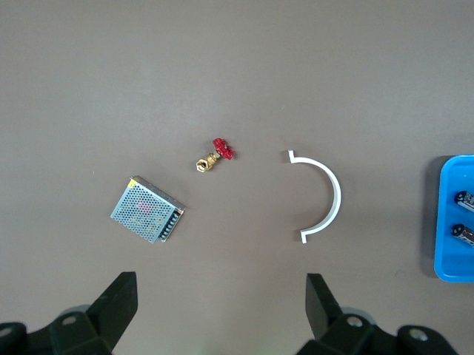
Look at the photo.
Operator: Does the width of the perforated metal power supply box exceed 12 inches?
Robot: No.
